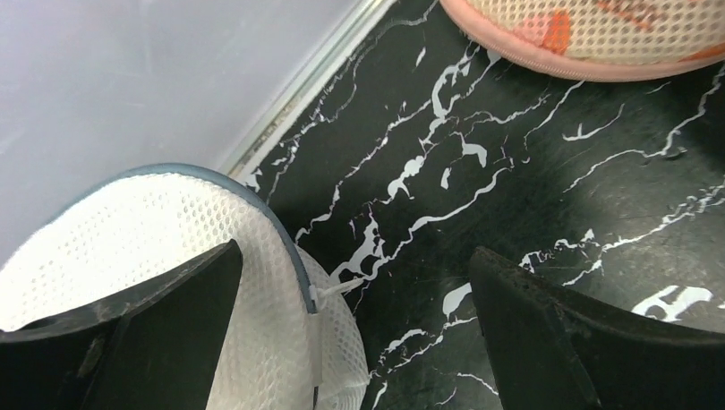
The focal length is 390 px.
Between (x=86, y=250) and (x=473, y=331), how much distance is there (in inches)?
7.30

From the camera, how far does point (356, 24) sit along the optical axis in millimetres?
235

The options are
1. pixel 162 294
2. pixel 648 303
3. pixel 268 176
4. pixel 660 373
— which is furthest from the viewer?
pixel 268 176

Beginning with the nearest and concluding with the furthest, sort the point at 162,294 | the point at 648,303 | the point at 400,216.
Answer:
the point at 162,294, the point at 648,303, the point at 400,216

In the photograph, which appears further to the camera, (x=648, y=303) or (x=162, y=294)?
(x=648, y=303)

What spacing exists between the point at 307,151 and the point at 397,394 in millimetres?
157

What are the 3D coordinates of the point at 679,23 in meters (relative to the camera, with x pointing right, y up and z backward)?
(0.105, 0.060, -0.128)

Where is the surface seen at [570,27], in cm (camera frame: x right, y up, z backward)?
(7.7, 6.6, -14.3)

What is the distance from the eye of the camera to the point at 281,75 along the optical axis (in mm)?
256

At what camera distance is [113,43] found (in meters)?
0.188

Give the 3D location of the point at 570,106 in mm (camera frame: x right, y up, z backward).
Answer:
(99, 47, -183)

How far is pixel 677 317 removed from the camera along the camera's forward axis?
166 mm

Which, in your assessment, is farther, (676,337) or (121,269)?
(121,269)

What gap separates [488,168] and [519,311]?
0.364 feet

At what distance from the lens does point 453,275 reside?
0.208m

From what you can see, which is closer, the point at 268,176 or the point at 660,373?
the point at 660,373

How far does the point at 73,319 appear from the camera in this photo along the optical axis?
0.077m

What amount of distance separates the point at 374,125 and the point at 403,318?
0.113 meters

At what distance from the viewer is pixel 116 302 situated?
0.295 ft

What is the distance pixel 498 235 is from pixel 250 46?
0.609 ft

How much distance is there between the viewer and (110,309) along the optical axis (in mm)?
84

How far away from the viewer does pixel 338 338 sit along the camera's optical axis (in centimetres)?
21.5

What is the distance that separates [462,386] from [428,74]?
6.69 inches
